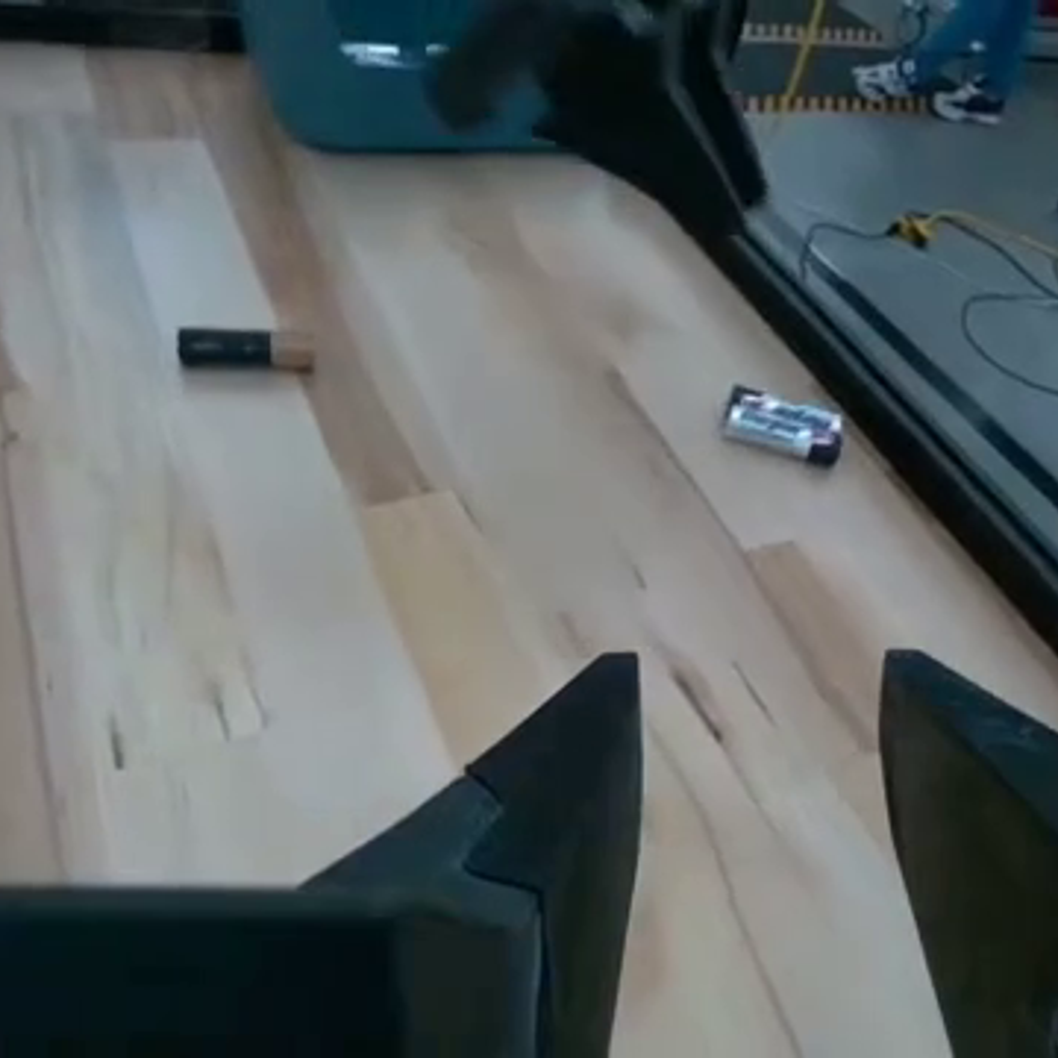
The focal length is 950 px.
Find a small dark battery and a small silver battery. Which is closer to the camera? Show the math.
Small dark battery: pixel (274, 351), depth ≈ 36.4 cm
Small silver battery: pixel (771, 424), depth ≈ 40.2 cm
Depths: 36.4 < 40.2
Answer: small dark battery
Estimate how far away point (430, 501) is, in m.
0.340
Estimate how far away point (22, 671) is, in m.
0.259
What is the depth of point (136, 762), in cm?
24.9
